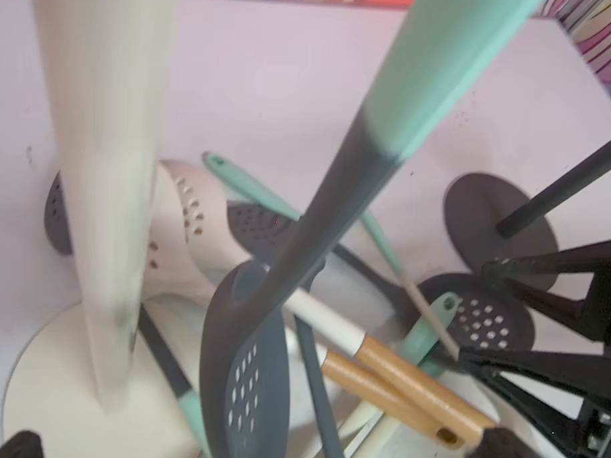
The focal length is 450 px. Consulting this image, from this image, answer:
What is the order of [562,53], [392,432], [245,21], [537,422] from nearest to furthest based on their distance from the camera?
[537,422] < [392,432] < [245,21] < [562,53]

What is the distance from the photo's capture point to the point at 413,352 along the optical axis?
0.379 meters

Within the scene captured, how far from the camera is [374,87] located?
0.234 feet

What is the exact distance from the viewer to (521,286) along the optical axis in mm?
322

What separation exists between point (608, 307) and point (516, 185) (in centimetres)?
29.1

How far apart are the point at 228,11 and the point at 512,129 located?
393 millimetres

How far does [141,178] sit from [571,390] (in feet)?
0.790

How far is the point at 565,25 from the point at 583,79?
6.05 inches

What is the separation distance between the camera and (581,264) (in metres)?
0.290

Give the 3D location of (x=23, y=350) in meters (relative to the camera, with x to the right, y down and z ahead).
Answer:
(-0.201, 0.080, 0.302)

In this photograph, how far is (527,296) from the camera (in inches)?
12.66

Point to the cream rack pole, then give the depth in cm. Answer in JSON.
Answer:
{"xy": [101, 89], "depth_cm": 5.8}

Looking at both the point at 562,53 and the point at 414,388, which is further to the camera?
the point at 562,53

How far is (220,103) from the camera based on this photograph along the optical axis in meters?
0.460

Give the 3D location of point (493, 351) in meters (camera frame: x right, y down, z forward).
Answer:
(0.102, 0.063, 0.267)

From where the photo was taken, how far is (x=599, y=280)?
0.293 m

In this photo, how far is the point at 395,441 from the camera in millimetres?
376

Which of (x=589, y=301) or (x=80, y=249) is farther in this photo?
(x=589, y=301)
